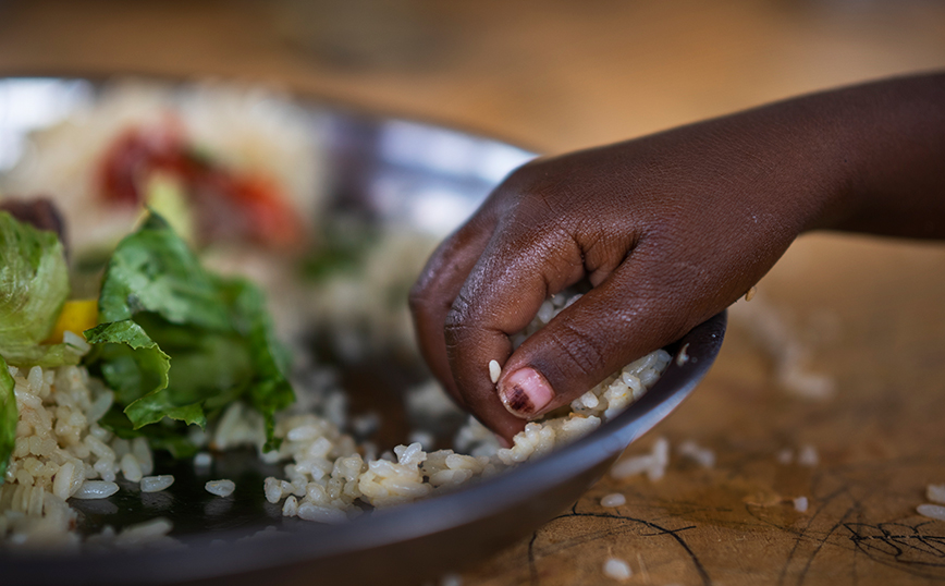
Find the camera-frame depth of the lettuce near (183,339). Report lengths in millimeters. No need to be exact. 247 millimetres
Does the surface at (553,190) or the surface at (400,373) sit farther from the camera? The surface at (400,373)
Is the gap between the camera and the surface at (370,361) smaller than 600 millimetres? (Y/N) Y
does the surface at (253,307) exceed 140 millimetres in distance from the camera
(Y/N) Y
